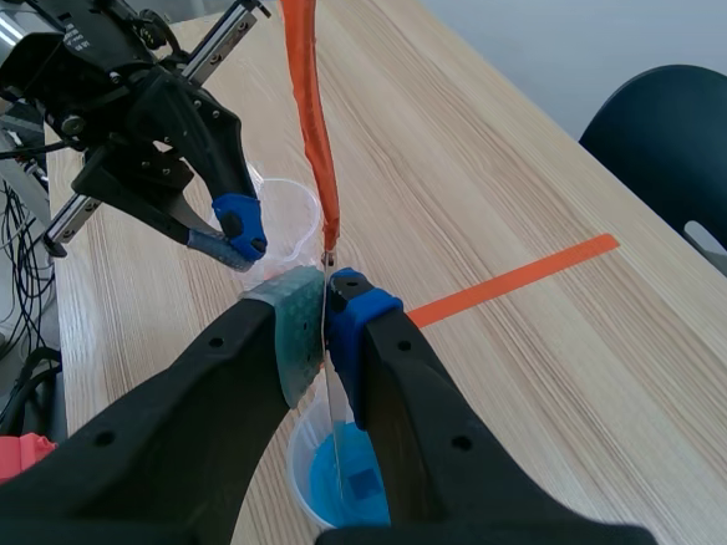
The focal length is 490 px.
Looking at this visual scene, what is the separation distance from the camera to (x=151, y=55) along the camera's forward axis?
25.6 cm

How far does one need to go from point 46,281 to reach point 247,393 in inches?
60.33

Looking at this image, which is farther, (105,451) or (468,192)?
(468,192)

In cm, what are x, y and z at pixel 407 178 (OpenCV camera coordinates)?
(5.0, -10.7, 55.7)

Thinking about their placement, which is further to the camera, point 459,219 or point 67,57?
point 459,219

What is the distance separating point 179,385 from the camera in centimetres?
7.6

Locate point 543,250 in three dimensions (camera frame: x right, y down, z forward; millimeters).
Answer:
(181, -22, 486)

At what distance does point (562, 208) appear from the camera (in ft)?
1.70

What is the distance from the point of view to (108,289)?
48.6 cm

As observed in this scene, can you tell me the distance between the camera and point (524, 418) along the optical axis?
0.39m

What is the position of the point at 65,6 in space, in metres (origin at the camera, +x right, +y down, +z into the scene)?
(-0.148, -0.132, 0.242)

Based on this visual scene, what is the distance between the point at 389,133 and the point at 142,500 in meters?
0.58

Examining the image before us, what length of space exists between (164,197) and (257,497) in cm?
23.8

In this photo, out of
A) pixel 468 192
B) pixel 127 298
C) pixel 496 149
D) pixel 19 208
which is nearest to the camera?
pixel 127 298

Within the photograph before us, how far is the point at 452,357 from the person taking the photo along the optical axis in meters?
0.42

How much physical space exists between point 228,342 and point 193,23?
858mm

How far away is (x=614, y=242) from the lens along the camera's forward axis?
19.18 inches

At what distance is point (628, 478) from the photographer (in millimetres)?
357

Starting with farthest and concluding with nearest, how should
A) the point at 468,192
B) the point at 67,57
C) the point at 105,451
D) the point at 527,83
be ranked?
the point at 527,83, the point at 468,192, the point at 67,57, the point at 105,451

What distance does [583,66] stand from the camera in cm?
87.0

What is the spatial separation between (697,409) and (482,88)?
45.7 centimetres

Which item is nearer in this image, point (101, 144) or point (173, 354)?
point (101, 144)

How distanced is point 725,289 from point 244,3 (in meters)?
0.47
